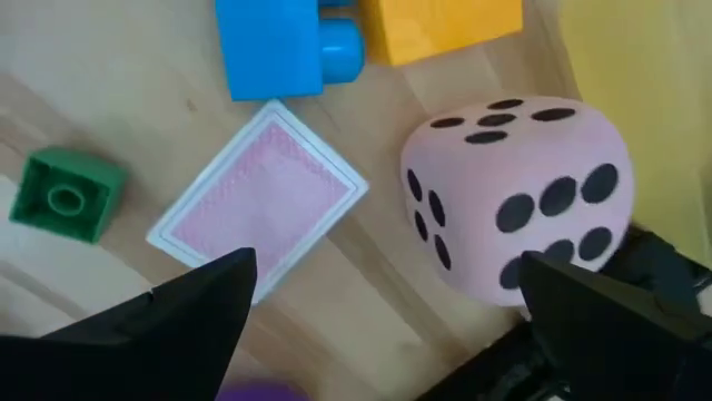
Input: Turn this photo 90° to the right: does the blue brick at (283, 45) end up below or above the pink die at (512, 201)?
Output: above
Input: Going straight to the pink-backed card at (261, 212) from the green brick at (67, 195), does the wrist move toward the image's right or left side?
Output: right
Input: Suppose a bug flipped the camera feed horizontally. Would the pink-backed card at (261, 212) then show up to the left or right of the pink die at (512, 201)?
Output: right
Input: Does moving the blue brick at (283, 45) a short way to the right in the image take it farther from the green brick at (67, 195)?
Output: yes
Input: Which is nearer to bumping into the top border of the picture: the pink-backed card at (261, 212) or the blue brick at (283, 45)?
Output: the blue brick
